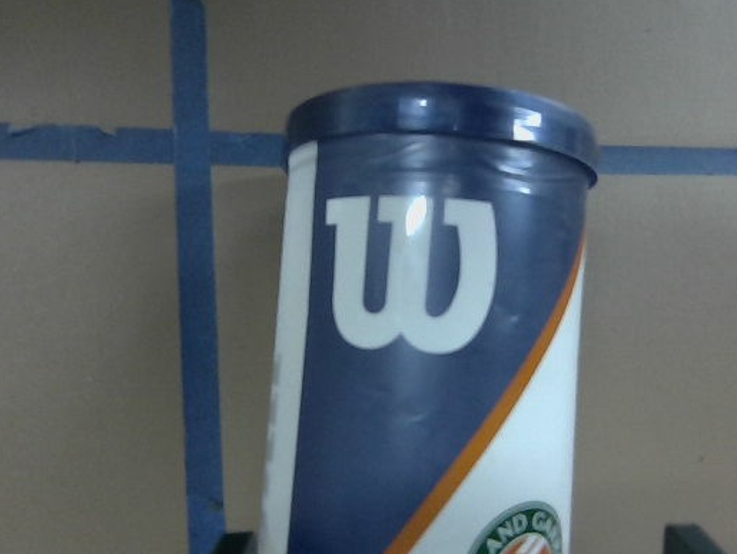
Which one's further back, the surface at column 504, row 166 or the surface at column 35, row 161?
The surface at column 35, row 161
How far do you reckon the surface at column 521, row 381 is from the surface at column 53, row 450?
About 12.8 centimetres
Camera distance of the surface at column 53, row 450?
About 18.0 centimetres
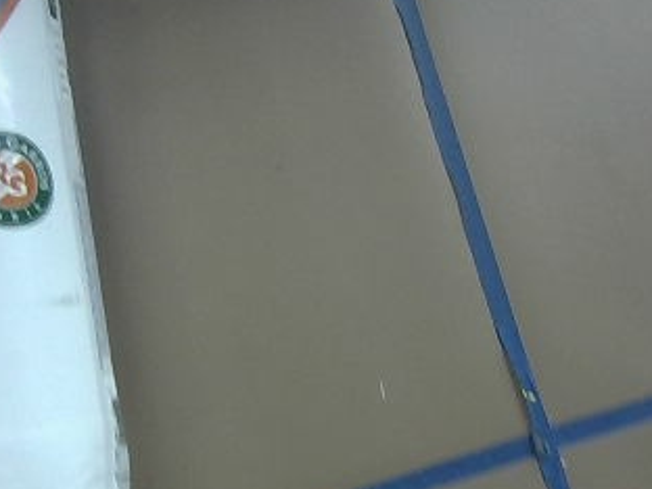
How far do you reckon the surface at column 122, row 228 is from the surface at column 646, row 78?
About 24.4 centimetres
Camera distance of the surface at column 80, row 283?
About 30.5 centimetres
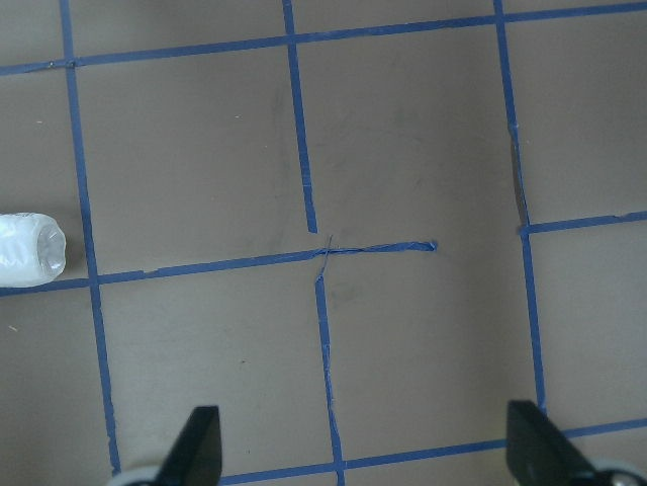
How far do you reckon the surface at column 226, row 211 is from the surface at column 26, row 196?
About 21.7 centimetres
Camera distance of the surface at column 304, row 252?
About 52.3 centimetres
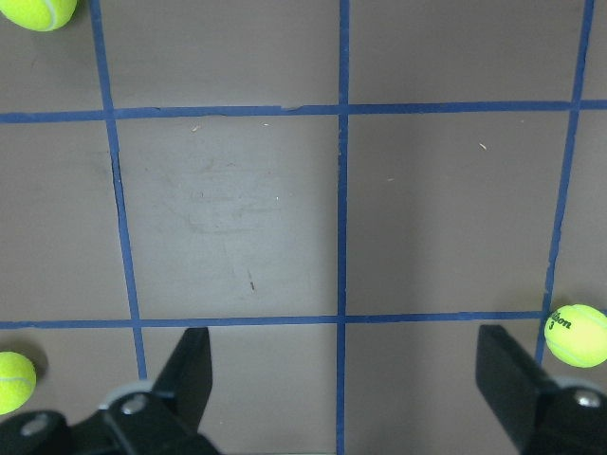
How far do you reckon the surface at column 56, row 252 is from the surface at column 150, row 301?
About 11.5 centimetres
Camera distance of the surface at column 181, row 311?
About 51.3 centimetres
